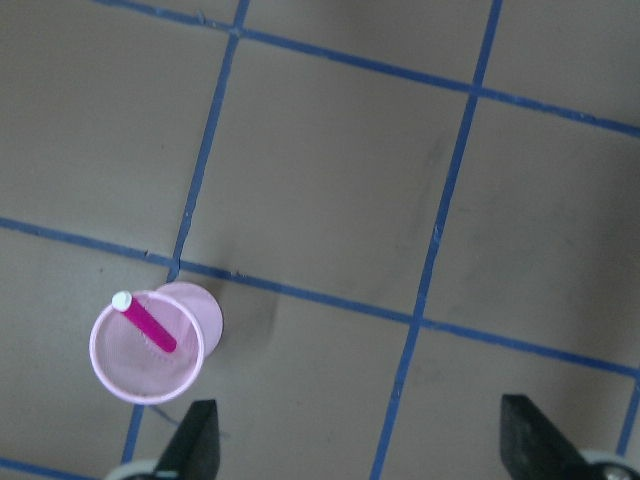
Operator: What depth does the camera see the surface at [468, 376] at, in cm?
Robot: around 46.6cm
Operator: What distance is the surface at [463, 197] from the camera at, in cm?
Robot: around 46.3cm
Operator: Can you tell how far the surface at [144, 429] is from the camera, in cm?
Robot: around 46.5cm
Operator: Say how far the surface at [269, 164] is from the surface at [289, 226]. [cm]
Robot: around 6.4cm
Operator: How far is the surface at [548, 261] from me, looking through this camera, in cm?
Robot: around 46.5cm
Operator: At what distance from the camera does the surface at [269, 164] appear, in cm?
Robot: around 46.0cm
